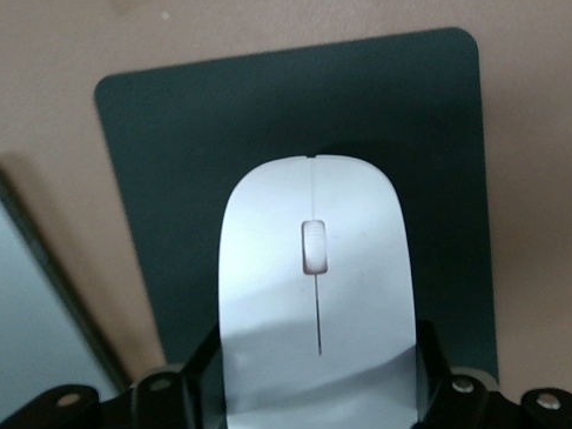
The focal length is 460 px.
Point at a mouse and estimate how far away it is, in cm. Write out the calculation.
Location: (317, 305)
Endpoints: (218, 303), (412, 299)
Apparent size = √((412 − 218)² + (303 − 299)²) = 194 px
Physical size ≈ 5.7 cm
Distance = focal length × physical size / apparent size = 460 × 5.7 / 194 = 13.5 cm
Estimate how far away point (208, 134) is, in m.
0.197
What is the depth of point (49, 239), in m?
0.211
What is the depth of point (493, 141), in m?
0.197
